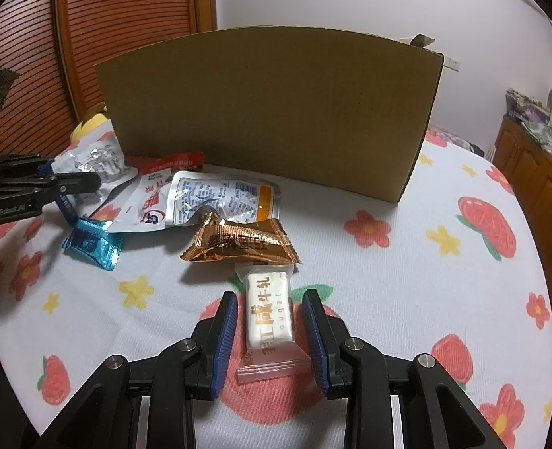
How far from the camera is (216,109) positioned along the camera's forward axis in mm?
172

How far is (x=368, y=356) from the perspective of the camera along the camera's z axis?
0.221 feet

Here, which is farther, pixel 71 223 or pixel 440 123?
pixel 440 123

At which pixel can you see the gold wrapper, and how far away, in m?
(242,244), 0.128 m

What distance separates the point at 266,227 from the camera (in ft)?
0.475

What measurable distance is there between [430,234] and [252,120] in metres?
0.159

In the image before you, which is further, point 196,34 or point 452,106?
point 452,106

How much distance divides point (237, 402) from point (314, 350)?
0.048 metres

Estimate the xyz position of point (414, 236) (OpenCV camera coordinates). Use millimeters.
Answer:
(101, 7, 158)

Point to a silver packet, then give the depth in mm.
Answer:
(216,200), 157 mm

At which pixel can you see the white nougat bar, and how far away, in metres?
[270,311], 0.106 metres

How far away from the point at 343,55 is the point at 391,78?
31 millimetres

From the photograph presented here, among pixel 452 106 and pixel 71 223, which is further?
pixel 452 106

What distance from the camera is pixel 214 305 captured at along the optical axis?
12.4 centimetres

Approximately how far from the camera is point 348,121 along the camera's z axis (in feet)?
0.482

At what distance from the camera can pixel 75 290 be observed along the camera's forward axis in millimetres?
124

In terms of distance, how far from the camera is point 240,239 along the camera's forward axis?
5.05 inches

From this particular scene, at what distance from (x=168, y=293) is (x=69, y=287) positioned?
0.283 ft

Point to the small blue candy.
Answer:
(93,244)

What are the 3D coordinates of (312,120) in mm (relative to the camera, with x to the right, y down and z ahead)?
(25, -71, 155)

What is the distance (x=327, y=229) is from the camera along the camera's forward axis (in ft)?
0.535
